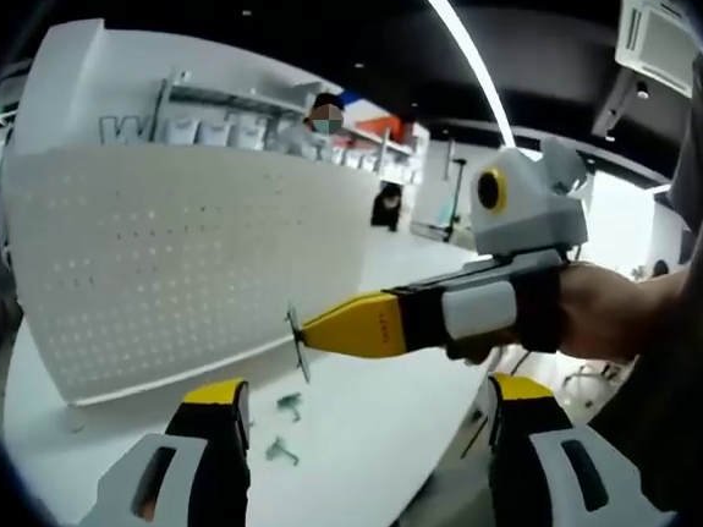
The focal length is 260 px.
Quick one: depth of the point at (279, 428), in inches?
12.4 in
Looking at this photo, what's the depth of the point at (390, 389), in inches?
17.1 in
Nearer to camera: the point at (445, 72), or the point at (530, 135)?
the point at (445, 72)
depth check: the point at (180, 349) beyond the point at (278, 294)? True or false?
false
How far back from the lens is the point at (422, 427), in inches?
13.7 in
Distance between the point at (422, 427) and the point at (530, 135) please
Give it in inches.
200.1 in
